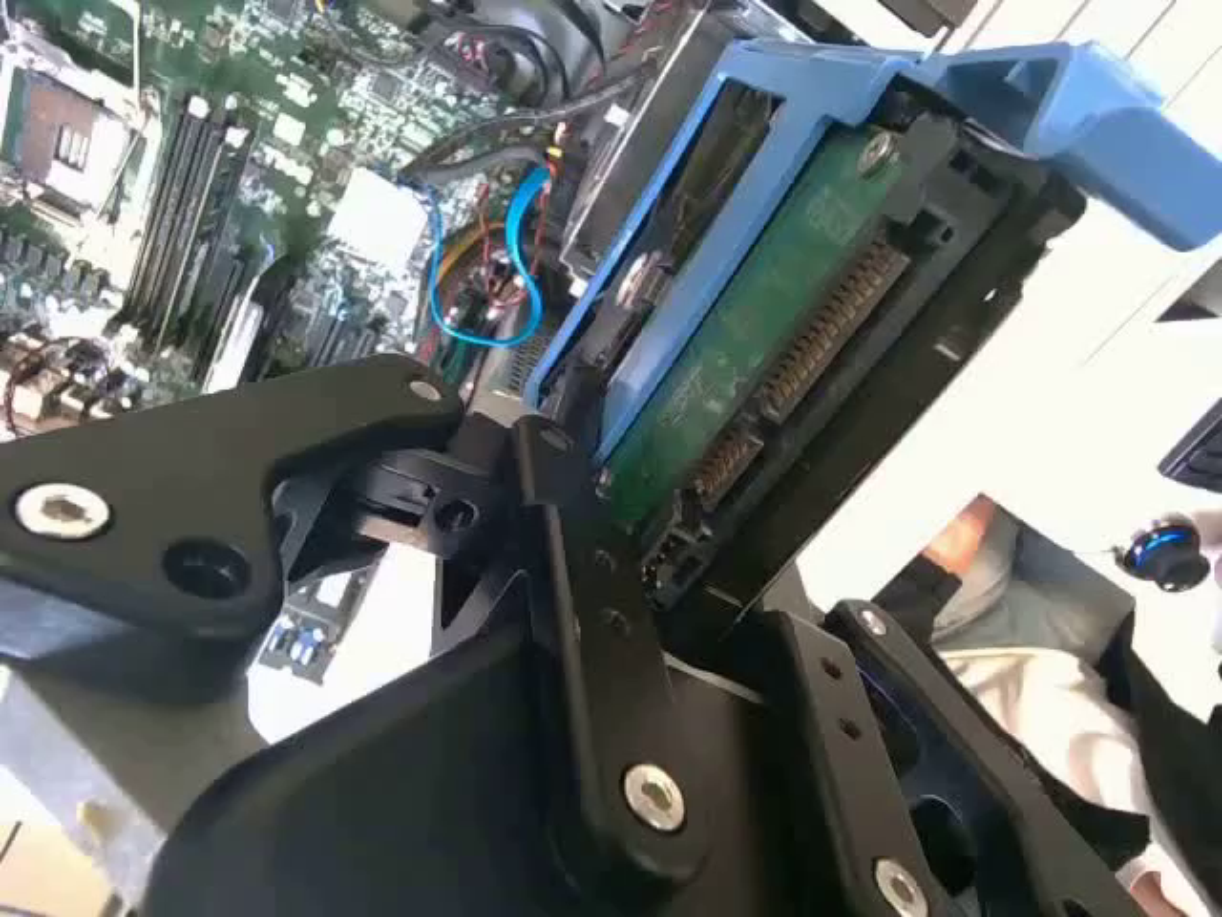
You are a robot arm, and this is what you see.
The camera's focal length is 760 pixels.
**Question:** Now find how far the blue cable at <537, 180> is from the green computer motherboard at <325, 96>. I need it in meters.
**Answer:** About 0.152 metres.

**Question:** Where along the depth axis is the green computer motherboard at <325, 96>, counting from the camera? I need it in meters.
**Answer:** I'd say 0.389 metres.

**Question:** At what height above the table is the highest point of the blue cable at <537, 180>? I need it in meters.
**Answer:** It reaches 0.106 metres.

